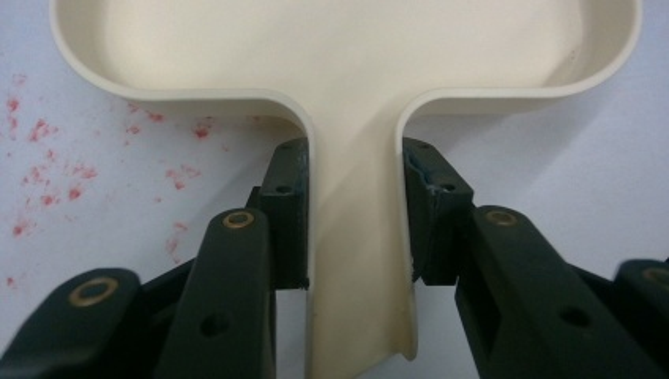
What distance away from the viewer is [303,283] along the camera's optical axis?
0.079m

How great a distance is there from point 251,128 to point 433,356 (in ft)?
0.348

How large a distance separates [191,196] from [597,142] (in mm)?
152

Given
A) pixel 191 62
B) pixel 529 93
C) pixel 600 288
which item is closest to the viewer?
pixel 600 288

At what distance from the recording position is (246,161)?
126 mm

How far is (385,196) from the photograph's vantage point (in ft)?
0.329

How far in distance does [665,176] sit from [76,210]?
0.218 meters

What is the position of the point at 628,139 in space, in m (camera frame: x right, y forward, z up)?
(0.111, 0.127, 0.018)

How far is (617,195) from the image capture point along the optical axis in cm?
12.6

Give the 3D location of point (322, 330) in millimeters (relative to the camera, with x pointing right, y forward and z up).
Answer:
(-3, 93, -39)

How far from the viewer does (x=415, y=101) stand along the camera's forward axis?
3.66 inches

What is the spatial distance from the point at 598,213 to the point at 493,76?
2.62 inches

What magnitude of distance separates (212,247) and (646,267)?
0.077 metres

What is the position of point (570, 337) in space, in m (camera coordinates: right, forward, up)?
(0.032, 0.046, -0.020)

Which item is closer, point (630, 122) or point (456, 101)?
point (456, 101)

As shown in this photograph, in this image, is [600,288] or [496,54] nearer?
[600,288]

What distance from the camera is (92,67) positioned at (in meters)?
0.094

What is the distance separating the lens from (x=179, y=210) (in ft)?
0.410

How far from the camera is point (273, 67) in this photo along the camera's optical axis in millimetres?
112

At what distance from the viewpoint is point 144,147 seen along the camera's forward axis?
125 mm

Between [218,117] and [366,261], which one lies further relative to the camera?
[218,117]

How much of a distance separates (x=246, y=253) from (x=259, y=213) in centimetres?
1.2

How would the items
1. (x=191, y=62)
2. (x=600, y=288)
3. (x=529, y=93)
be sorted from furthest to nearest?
(x=191, y=62), (x=529, y=93), (x=600, y=288)
